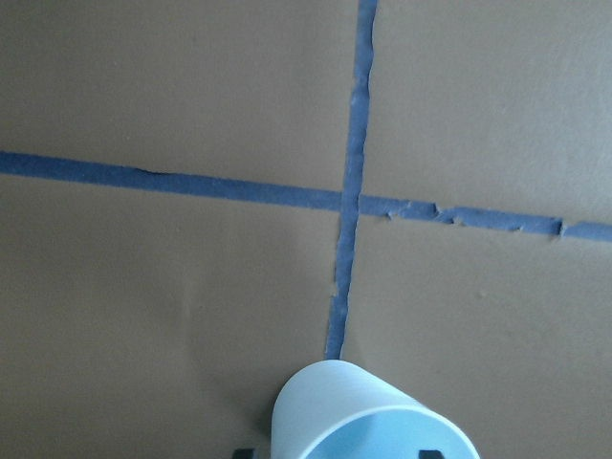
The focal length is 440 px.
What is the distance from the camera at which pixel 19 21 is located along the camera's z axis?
19.4cm

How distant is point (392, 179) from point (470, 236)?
0.178 ft

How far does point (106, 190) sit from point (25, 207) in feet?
0.12

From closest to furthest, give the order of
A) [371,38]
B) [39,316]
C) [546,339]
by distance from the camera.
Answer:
[39,316]
[371,38]
[546,339]

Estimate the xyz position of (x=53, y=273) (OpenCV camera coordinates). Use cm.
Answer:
(-11.5, 1.9, 20.1)

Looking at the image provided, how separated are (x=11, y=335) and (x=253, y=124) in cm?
14.6

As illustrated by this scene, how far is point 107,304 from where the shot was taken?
20.6cm

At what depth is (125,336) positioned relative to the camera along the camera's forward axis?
0.21m

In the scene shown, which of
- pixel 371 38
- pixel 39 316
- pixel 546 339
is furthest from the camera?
pixel 546 339

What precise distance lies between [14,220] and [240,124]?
110 millimetres

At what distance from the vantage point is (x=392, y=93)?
229 mm

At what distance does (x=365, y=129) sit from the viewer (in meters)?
0.23

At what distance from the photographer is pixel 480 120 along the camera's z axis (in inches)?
9.41

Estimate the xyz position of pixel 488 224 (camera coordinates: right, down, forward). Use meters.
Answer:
(0.099, -0.004, 0.243)

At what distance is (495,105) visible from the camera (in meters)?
0.24

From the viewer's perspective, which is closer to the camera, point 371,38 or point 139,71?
point 139,71

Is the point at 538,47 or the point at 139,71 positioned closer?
the point at 139,71

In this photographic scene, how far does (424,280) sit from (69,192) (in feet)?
0.59

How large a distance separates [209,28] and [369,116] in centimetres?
8.8

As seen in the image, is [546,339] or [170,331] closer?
[170,331]

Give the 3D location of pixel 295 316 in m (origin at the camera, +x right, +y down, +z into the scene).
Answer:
(-0.005, 0.043, 0.224)

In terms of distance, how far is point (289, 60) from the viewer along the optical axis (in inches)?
8.58

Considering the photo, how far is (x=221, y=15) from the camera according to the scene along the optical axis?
21.1 cm
